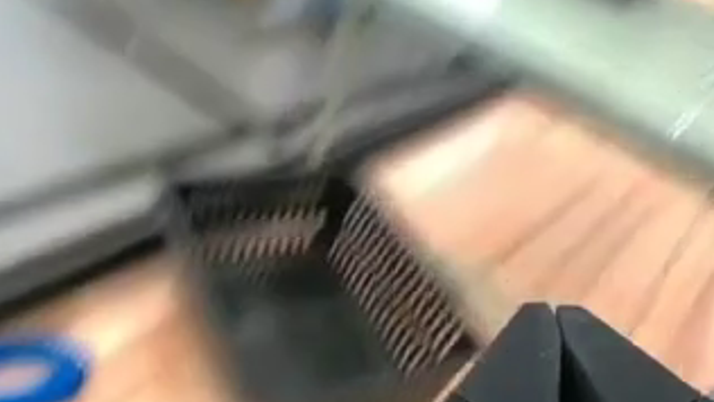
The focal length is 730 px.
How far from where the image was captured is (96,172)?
1841 mm

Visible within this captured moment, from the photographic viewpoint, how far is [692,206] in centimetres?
58.8

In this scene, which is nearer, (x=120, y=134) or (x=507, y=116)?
(x=507, y=116)

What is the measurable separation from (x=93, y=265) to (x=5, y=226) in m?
1.381

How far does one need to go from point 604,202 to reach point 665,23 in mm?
153

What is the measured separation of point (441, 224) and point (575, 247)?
0.324ft

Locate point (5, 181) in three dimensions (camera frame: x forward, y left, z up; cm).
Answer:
(175.6, 75.3, 4.0)

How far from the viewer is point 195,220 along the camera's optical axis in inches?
15.59

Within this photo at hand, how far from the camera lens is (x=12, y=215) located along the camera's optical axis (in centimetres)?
166.6

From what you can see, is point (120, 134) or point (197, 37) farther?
point (197, 37)

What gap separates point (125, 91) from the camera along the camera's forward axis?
2.165m

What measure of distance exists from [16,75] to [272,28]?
901mm

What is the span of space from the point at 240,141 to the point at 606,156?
1.557 metres

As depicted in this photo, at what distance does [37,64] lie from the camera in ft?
7.181

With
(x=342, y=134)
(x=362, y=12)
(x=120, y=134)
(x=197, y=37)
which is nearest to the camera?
(x=362, y=12)

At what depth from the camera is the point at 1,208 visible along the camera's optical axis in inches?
66.12

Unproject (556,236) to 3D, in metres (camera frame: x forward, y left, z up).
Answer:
(0.509, -0.143, -0.025)

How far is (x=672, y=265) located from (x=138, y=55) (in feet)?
6.875

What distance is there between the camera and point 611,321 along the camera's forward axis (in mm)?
442

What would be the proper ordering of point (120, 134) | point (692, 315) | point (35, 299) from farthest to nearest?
point (120, 134), point (692, 315), point (35, 299)

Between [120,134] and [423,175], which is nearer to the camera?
[423,175]

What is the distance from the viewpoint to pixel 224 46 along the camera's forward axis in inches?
100.10

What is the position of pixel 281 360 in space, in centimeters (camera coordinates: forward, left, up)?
(36.9, 3.5, -7.8)
